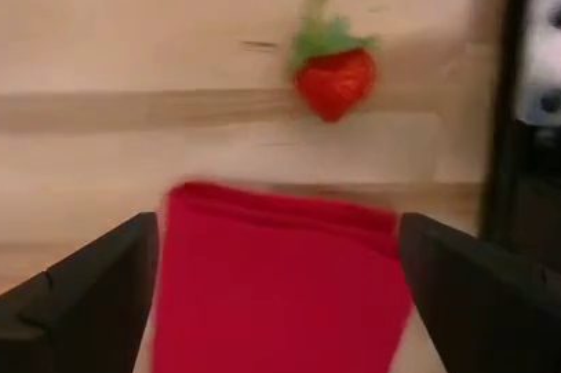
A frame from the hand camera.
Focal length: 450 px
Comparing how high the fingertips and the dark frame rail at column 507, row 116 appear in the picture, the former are lower.
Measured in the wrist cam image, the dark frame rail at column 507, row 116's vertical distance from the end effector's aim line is 0.9cm up.
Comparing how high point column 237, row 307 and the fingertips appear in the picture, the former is lower.
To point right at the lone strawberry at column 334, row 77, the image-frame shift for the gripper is up.
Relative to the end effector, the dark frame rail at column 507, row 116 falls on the right.
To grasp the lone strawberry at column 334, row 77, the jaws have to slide right.
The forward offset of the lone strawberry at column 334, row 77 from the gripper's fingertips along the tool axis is 6.9cm.
